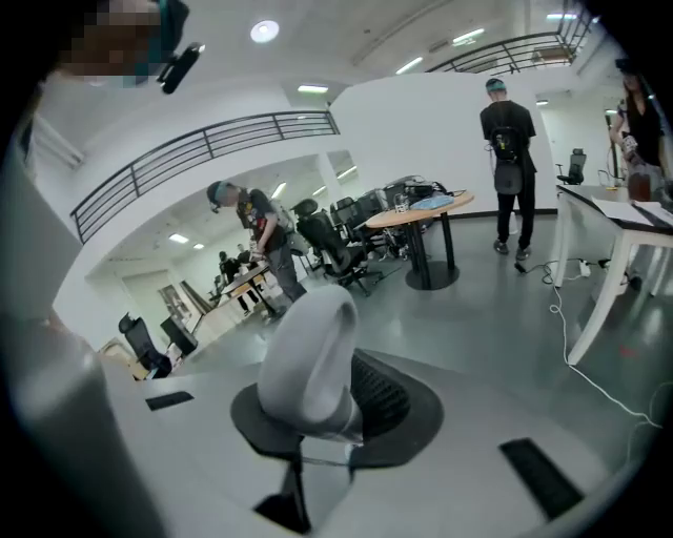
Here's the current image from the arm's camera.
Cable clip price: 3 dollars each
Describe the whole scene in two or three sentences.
A wide fisheye view shows a large white room with a shiny floor, ceiling lights and an upper level with dark railings. Several people stand around the room among tables and black office chairs, and some wear headbands. A grey looped shape on a dark base fills the lower middle of the view.
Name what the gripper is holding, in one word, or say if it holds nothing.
Nothing
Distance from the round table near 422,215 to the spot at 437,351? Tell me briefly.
approx 93 cm
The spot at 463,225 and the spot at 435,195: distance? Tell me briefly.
Best guess: 203 cm.
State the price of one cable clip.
One cable clip costs 3 dollars.
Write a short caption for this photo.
Fisheye view of a busy indoor workspace
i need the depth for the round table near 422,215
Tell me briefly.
The round table near 422,215 sits about 100 cm away.
